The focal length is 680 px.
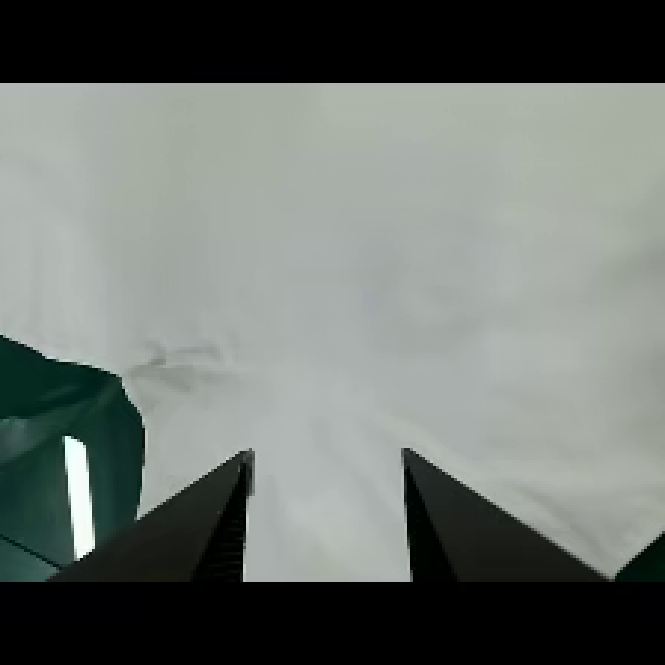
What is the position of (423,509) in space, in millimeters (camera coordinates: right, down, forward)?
(27, 28, 139)

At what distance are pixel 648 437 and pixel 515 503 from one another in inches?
2.23

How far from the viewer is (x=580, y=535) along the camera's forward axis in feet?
0.858

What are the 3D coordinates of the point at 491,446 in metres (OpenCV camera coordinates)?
(0.081, 0.031, 0.273)

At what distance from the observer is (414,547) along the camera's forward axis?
15.0cm

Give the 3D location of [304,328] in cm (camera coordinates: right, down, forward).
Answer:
(0.7, -1.8, 29.8)

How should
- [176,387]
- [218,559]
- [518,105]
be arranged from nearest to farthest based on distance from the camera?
[218,559] < [518,105] < [176,387]

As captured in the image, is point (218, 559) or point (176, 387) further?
point (176, 387)

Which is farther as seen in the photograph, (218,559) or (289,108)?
(289,108)

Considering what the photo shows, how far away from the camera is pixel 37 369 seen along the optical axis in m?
0.393

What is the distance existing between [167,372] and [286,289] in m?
0.093

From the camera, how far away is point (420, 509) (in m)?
0.141

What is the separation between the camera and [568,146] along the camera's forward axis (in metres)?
0.224

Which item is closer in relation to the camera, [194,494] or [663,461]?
[194,494]

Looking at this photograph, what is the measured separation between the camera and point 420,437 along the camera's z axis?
289 millimetres

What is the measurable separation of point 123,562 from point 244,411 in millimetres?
220

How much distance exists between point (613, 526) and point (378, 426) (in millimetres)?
97

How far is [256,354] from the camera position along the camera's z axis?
1.034ft

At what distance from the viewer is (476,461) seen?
0.914ft

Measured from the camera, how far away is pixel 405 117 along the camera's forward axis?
0.246 m

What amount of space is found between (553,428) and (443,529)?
0.152 m

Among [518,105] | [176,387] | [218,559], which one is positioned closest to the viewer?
[218,559]

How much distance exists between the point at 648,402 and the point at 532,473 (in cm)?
5.1
